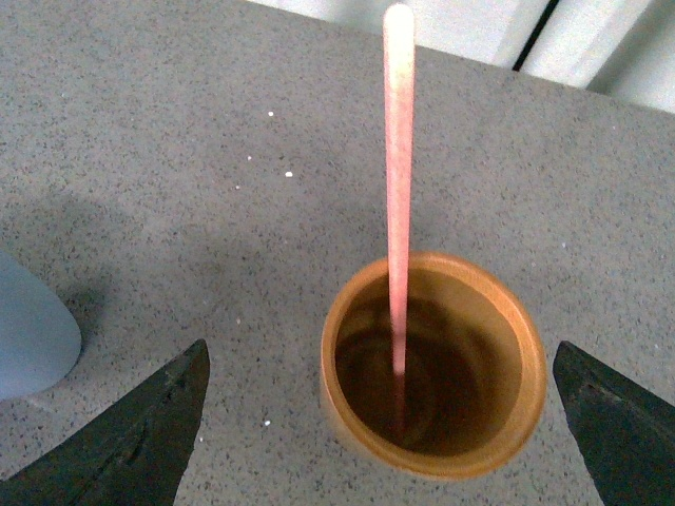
Tell me the distance from the viewpoint to the surface at (x=73, y=326). Answer in millimetres.
Answer: About 248 mm.
camera-to-surface at (x=435, y=63) minus camera-to-surface at (x=273, y=255), in millimetres?
Answer: Just about 96 mm.
I need the actual distance from the surface at (x=601, y=60) to the surface at (x=548, y=59), not the on-screen one. Answer in millimetres.
Answer: Estimated: 45 mm.
Camera distance of the surface at (x=651, y=215), in millimetres?
Answer: The camera is 336 mm from the surface at (x=651, y=215).
Which sits in front relative to the camera, the surface at (x=209, y=199) or the surface at (x=548, y=59)?
Answer: It looks like the surface at (x=209, y=199) is nearer.
Find the depth of the surface at (x=601, y=60). Answer in millimetres.
Answer: Looks like 379 mm.
